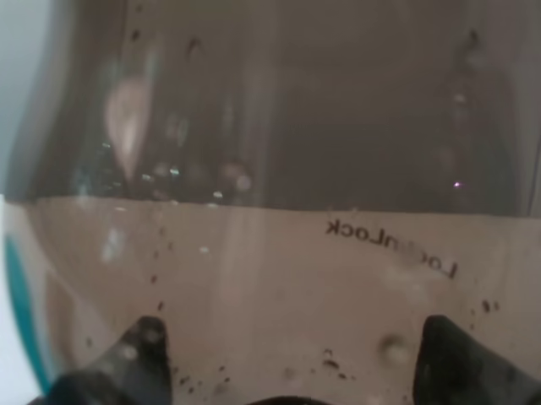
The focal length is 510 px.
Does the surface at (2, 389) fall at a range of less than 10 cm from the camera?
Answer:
No
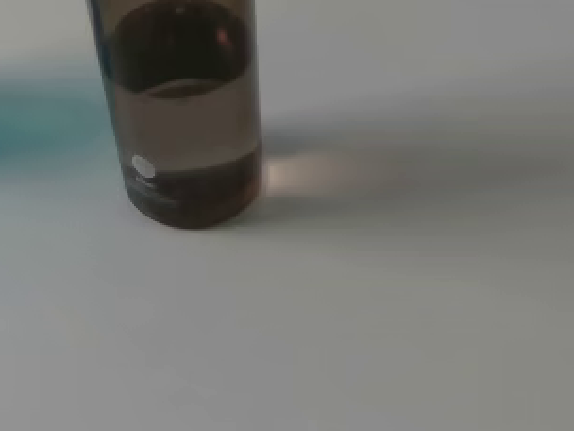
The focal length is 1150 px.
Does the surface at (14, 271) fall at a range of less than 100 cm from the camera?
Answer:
Yes
